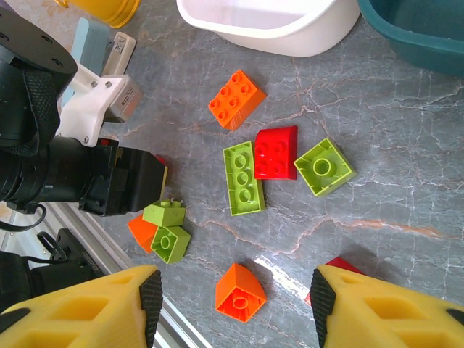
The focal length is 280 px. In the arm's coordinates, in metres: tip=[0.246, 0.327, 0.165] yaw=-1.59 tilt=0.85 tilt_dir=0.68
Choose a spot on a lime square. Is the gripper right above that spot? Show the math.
Lime square: pixel (324, 167)
Going straight down, the gripper lands at: (351, 243)
Offset right in the image ≈ -0.011 m
Offset up in the image ≈ 0.057 m
Image right, in the arm's axes = (cos(yaw), sin(yaw)) = (cos(-1.59), sin(-1.59)) = (-0.019, -1.000)
Image up, in the arm's axes = (-sin(yaw), cos(yaw)) = (1.000, -0.019)
Move = offset right × image right + offset up × image up = -0.011 × (-0.019, -1.000) + 0.057 × (1.000, -0.019) = (0.057, 0.010) m
New position = tip + move = (0.246, 0.327) + (0.057, 0.010) = (0.303, 0.337) m
Distance to move = √(0.057² + 0.010²) = 0.058 m
Lined up (within 0.02 m)? 0.058 ≥ 0.02, so no
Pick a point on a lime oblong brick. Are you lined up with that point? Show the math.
Lime oblong brick: pixel (243, 177)
Going straight down, the gripper lands at: (351, 243)
Offset right in the image ≈ -0.090 m
Offset up in the image ≈ 0.055 m
Image right, in the arm's axes = (cos(yaw), sin(yaw)) = (cos(-1.59), sin(-1.59)) = (-0.019, -1.000)
Image up, in the arm's axes = (-sin(yaw), cos(yaw)) = (1.000, -0.019)
Move = offset right × image right + offset up × image up = -0.090 × (-0.019, -1.000) + 0.055 × (1.000, -0.019) = (0.057, 0.089) m
New position = tip + move = (0.246, 0.327) + (0.057, 0.089) = (0.303, 0.416) m
Distance to move = √(0.057² + 0.089²) = 0.106 m
Lined up (within 0.02 m)? 0.106 ≥ 0.02, so no
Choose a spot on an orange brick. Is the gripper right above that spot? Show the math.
Orange brick: pixel (236, 98)
Going straight down, the gripper lands at: (351, 243)
Offset right in the image ≈ -0.085 m
Offset up in the image ≈ 0.125 m
Image right, in the arm's axes = (cos(yaw), sin(yaw)) = (cos(-1.59), sin(-1.59)) = (-0.019, -1.000)
Image up, in the arm's axes = (-sin(yaw), cos(yaw)) = (1.000, -0.019)
Move = offset right × image right + offset up × image up = -0.085 × (-0.019, -1.000) + 0.125 × (1.000, -0.019) = (0.127, 0.083) m
New position = tip + move = (0.246, 0.327) + (0.127, 0.083) = (0.373, 0.410) m
Distance to move = √(0.127² + 0.083²) = 0.152 m
Lined up (within 0.02 m)? 0.152 ≥ 0.02, so no
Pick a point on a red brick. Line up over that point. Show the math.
Red brick: pixel (276, 153)
Going straight down, the gripper lands at: (351, 243)
Offset right in the image ≈ -0.048 m
Offset up in the image ≈ 0.070 m
Image right, in the arm's axes = (cos(yaw), sin(yaw)) = (cos(-1.59), sin(-1.59)) = (-0.019, -1.000)
Image up, in the arm's axes = (-sin(yaw), cos(yaw)) = (1.000, -0.019)
Move = offset right × image right + offset up × image up = -0.048 × (-0.019, -1.000) + 0.070 × (1.000, -0.019) = (0.071, 0.047) m
New position = tip + move = (0.246, 0.327) + (0.071, 0.047) = (0.317, 0.374) m
Distance to move = √(0.071² + 0.047²) = 0.085 m
Lined up already (within 0.02 m)? 0.085 ≥ 0.02, so no
